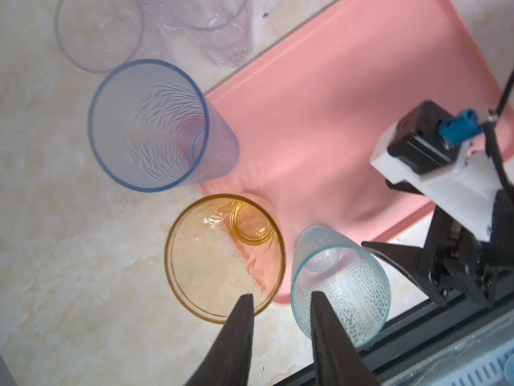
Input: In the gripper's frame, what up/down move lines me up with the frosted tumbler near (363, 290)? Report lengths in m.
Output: Go 0.084 m down.
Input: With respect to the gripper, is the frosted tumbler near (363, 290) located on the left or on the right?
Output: It's right for the frosted tumbler near (363, 290).
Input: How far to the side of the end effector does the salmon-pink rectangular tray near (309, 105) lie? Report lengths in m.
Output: Close to 0.042 m right.
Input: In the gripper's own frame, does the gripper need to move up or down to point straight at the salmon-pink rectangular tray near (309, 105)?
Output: You'd move up.
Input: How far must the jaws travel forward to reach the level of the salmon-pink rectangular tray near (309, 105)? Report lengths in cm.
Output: About 23.2 cm, forward only.
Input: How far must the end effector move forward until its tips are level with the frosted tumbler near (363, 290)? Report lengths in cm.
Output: Still 7.5 cm.
